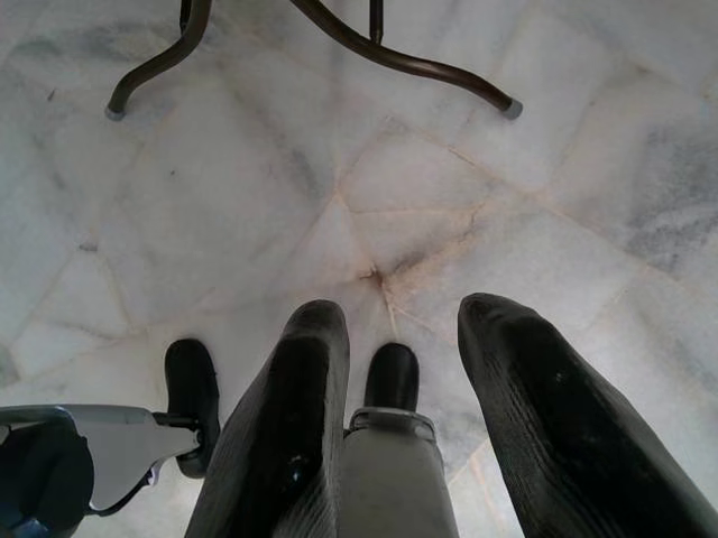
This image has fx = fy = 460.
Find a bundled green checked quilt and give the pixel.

Bundled green checked quilt not visible

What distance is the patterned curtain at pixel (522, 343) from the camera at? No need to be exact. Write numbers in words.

Not in view

Estimate, in the real 3D scene, the distance from the spot at pixel (435, 101) to the spot at pixel (468, 478). No need to be exact. Write numbers in words.

Five hundred forty-seven millimetres

